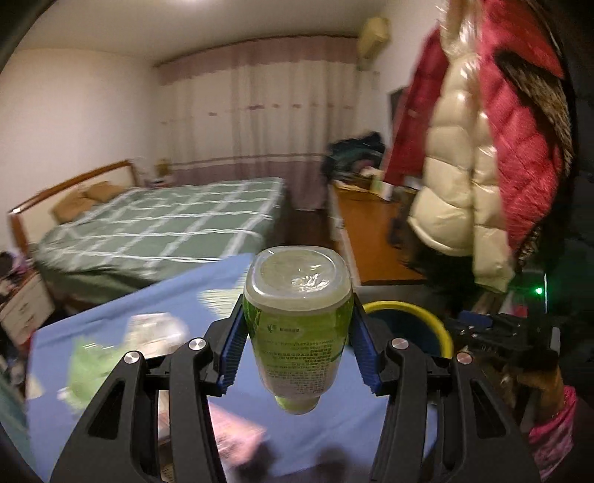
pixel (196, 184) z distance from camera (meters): 3.09
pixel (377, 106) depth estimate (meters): 2.39
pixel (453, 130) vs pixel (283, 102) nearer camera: pixel (453, 130)
